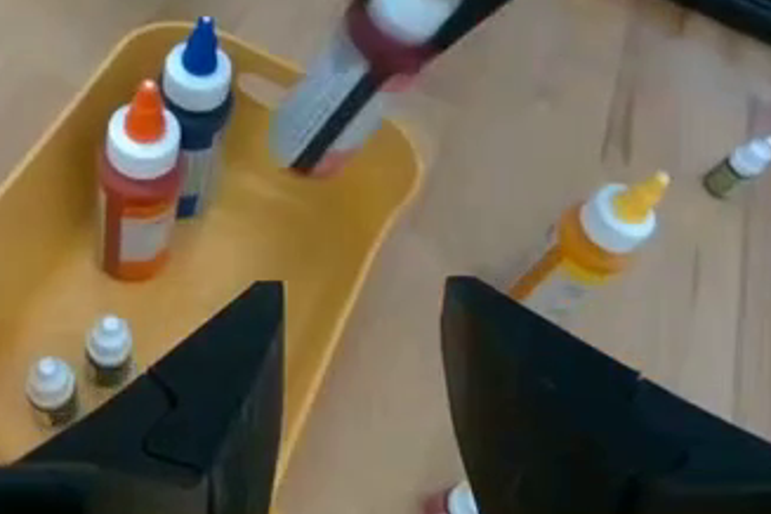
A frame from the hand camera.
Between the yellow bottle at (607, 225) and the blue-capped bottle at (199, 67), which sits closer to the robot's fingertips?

The blue-capped bottle

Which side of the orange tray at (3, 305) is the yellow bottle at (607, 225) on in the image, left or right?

Right

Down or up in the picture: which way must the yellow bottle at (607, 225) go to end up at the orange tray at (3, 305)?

Down

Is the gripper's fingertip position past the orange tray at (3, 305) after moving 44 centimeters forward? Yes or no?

Yes

